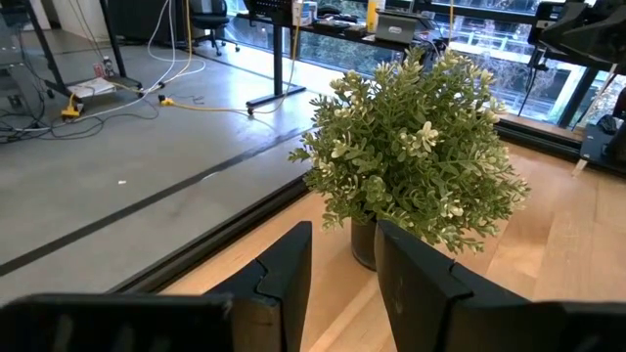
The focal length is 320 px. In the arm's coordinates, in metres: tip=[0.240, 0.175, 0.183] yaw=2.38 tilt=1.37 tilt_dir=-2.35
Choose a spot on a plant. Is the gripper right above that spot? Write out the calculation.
Plant: at (405, 151)
Where the gripper would land: below the image
Gap right in the image ~ 0.057 m
Gap up in the image ~ 0.123 m
Image right, in the arm's axes = (cos(yaw), sin(yaw)) = (cos(2.38), sin(2.38)) = (-0.724, 0.690)
Image up, in the arm's axes = (-sin(yaw), cos(yaw)) = (-0.690, -0.724)
Move = gap right * image right + gap up * image up = 0.057 * (-0.724, 0.690) + 0.123 * (-0.690, -0.724) = (-0.126, -0.050) m
Goal = tip + move = (0.240, 0.175) + (-0.126, -0.050) = (0.114, 0.125) m
Length of the move = sqrt((-0.126)**2 + (-0.050)**2) = 0.136 m
Lined up (within 0.02 m)? 0.136 >= 0.02, so no
